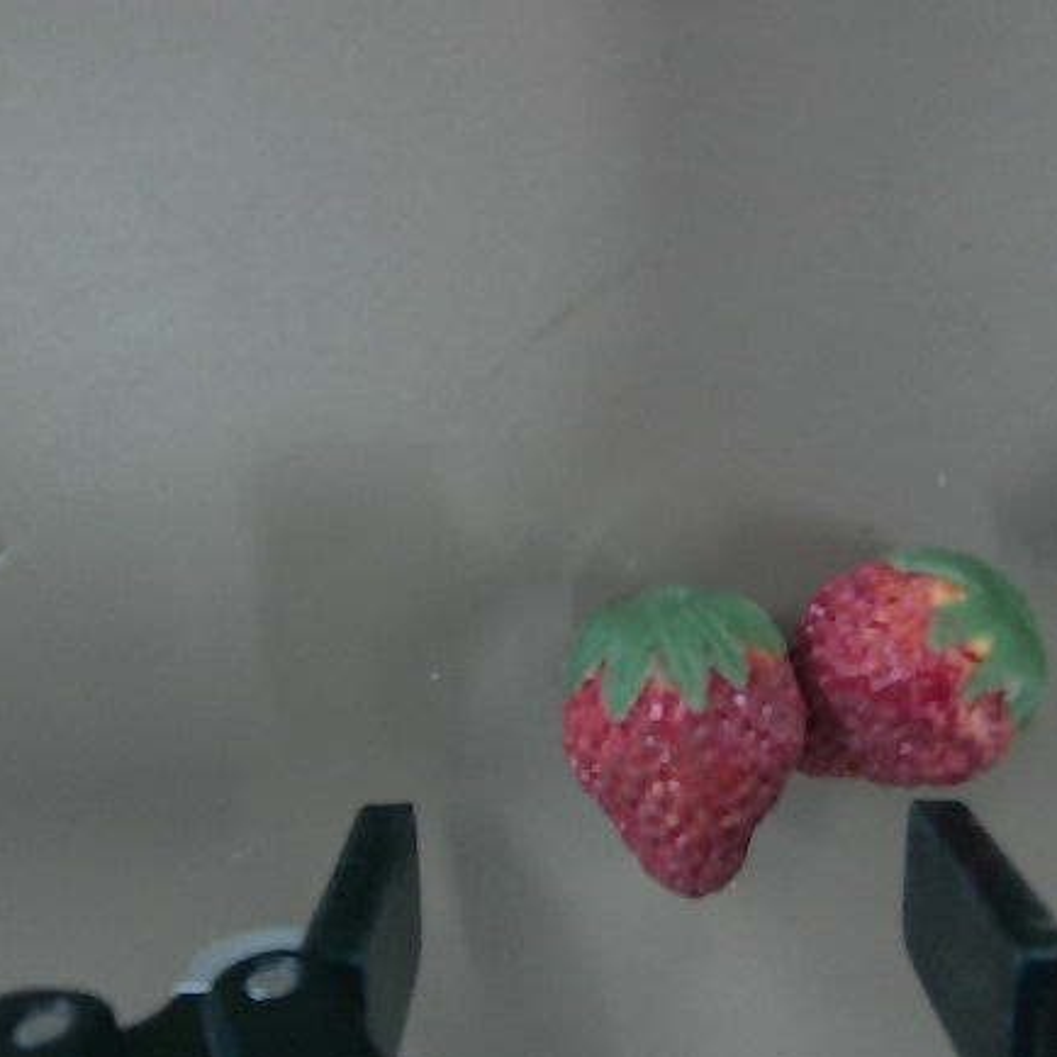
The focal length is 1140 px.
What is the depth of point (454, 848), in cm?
17.2
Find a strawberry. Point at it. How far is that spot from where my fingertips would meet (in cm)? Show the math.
Where the fingertips would meet: pixel (664, 857), depth ≈ 15.9 cm
Strawberry: pixel (685, 717), depth ≈ 13.7 cm
Ahead = object depth − fingertip depth = 13.7 − 15.9 = -2.2 cm
Right of the fingertips ≈ 0.1 cm
Down from the fingertips ≈ -2.2 cm
Total distance = √(ahead² + right² + down²) = √((-2.2)² + 0.1² + (-2.2)²) = 3.1 cm
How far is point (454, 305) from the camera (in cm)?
14.1
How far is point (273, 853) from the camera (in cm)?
16.8
